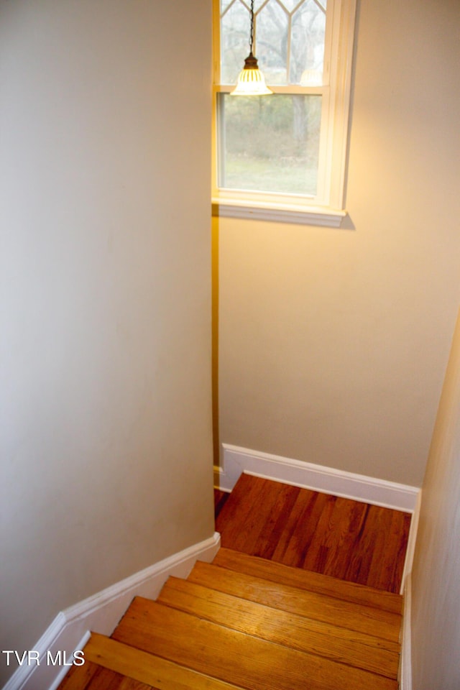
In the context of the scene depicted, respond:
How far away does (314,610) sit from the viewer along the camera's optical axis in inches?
103

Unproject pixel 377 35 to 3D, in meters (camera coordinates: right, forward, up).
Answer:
(0.65, 2.50, 1.35)

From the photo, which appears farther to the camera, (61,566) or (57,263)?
(61,566)

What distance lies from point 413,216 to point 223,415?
5.56 feet

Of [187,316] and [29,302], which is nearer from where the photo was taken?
[29,302]

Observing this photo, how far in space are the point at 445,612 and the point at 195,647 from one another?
1077mm

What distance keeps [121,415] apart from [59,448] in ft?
1.04

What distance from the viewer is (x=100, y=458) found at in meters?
2.03

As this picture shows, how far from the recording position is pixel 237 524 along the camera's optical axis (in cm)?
339

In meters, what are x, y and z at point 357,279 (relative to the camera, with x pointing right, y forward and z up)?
(0.66, 2.95, 0.34)

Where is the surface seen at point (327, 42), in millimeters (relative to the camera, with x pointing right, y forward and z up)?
(448, 2629, 1393)

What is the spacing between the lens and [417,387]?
9.95 ft

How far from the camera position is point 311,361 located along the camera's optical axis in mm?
3250

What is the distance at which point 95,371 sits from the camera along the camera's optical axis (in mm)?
1892

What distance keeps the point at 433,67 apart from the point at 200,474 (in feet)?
6.90

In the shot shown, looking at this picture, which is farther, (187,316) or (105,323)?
(187,316)

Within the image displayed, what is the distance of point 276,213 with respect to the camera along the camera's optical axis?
2959 mm

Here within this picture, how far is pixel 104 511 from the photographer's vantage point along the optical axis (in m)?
2.12

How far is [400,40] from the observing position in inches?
97.2

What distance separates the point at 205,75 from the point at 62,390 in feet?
4.10

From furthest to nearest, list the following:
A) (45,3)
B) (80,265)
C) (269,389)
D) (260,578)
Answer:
(269,389), (260,578), (80,265), (45,3)

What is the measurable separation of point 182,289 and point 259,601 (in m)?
1.51

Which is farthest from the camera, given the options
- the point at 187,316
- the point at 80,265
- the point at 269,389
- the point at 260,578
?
the point at 269,389
